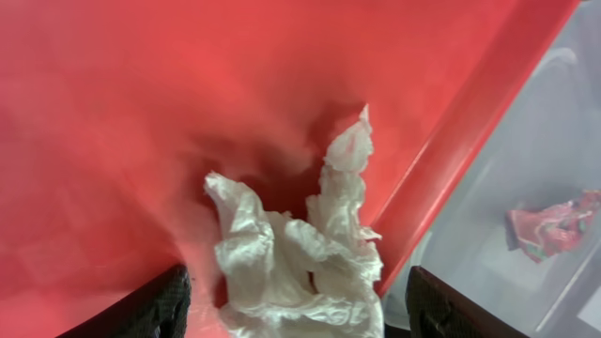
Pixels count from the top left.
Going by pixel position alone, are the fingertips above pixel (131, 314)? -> Yes
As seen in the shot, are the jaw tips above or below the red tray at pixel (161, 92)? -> Below
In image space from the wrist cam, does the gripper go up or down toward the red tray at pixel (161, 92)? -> Up
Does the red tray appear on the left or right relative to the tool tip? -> Left
